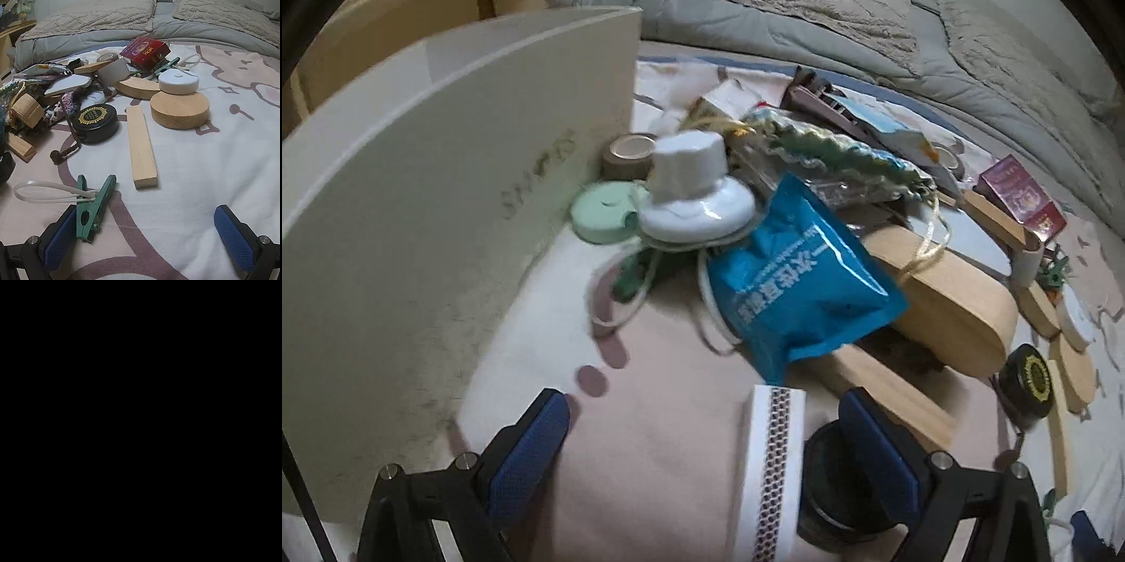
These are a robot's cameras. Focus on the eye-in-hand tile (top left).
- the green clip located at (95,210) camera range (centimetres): 9.5
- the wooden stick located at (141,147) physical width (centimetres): 1.8
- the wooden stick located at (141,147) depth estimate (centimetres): 12.4
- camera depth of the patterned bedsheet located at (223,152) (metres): 0.127
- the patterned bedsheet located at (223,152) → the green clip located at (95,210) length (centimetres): 11.4
